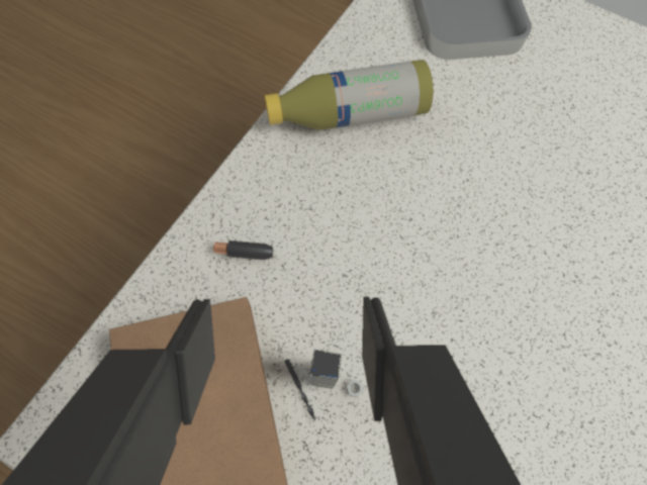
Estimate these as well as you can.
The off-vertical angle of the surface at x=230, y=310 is 90 deg.
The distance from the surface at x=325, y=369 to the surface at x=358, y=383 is 3.0 inches.
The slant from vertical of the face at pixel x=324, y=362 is 90 deg.
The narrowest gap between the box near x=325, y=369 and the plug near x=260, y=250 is 4.1 inches.
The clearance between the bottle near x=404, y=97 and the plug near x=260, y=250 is 5.0 inches.
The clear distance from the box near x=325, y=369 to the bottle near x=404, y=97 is 9.2 inches.
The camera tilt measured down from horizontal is 68 deg.
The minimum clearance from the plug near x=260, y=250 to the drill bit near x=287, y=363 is 3.7 inches.
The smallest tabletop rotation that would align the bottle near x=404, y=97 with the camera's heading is 73 deg.
